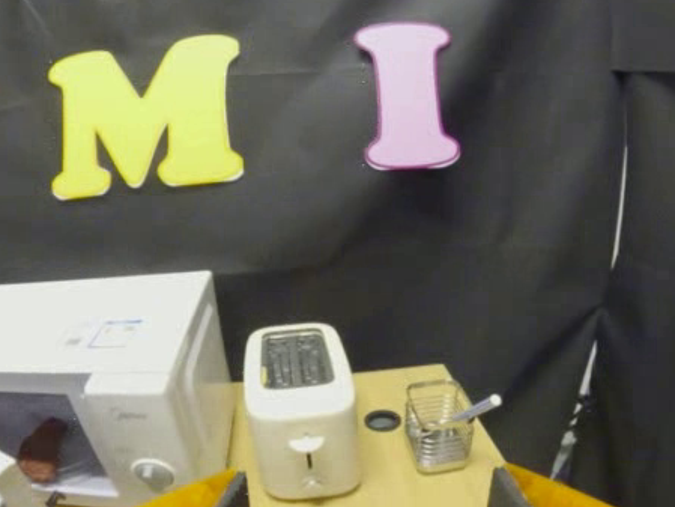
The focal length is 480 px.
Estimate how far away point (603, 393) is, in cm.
101.1
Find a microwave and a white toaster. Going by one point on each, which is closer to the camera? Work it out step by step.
Microwave: at (53, 387), depth ≈ 39.7 cm
White toaster: at (301, 394), depth ≈ 53.0 cm
Comparison: 39.7 < 53.0
Answer: microwave
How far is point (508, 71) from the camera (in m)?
0.783
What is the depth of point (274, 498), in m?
0.547
